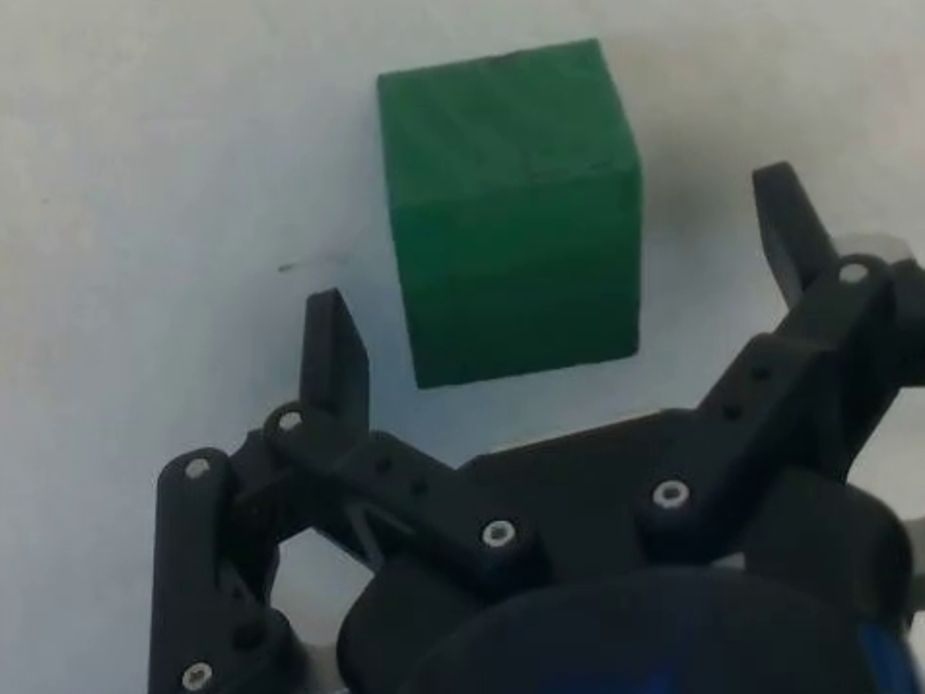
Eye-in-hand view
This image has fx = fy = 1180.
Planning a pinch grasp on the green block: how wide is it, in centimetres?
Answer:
about 4.7 cm
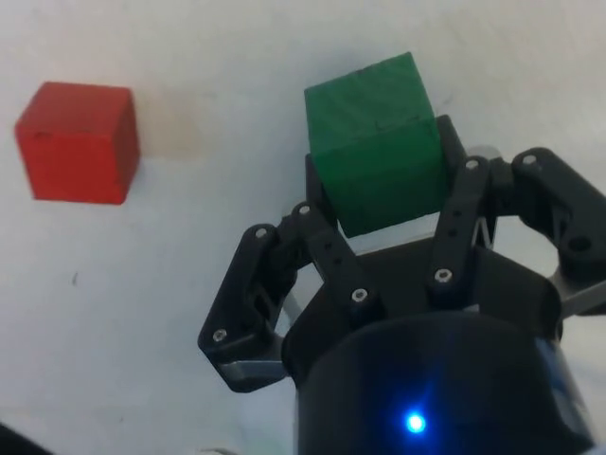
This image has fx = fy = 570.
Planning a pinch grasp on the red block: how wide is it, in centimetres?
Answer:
about 7.0 cm
